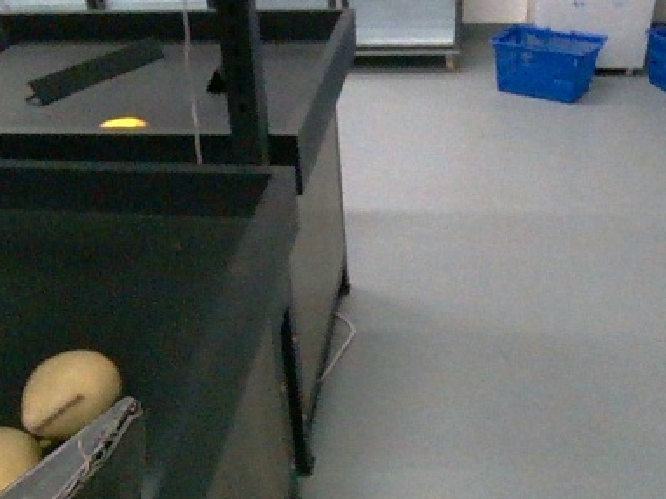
How much farther pixel (265, 199) is than pixel (100, 477) from the camera: 0.768 meters.
The real-world distance between pixel (129, 407) and pixel (265, 199) is approximately 0.763 meters.
The estimated depth of pixel (32, 496) from the camera is 0.078 meters.
The picture puts pixel (46, 407) at a depth of 0.648 meters.
The distance from the camera to pixel (129, 407) comes out to 0.096 meters.
The camera sees pixel (75, 471) at a depth of 0.081 meters.
